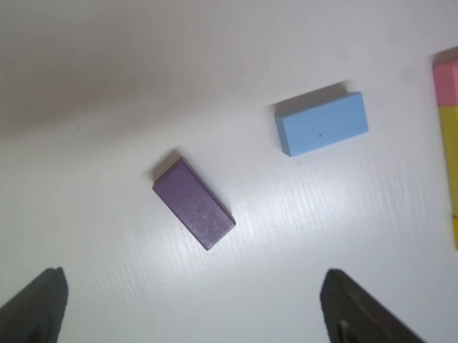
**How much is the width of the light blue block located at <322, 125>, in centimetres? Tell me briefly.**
Close to 2.8 centimetres.

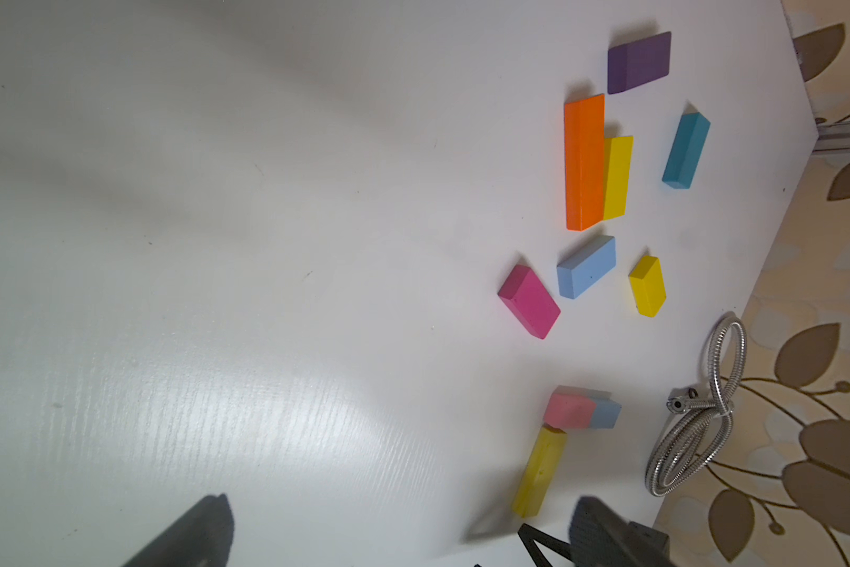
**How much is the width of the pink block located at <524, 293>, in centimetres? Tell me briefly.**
Close to 3.3 centimetres.

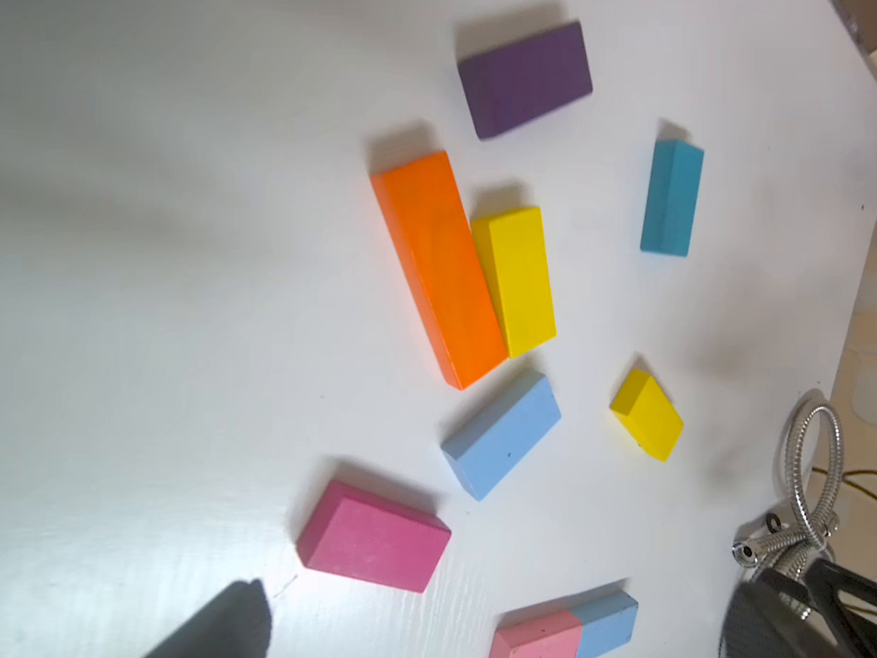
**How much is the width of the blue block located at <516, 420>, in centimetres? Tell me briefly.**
Close to 3.0 centimetres.

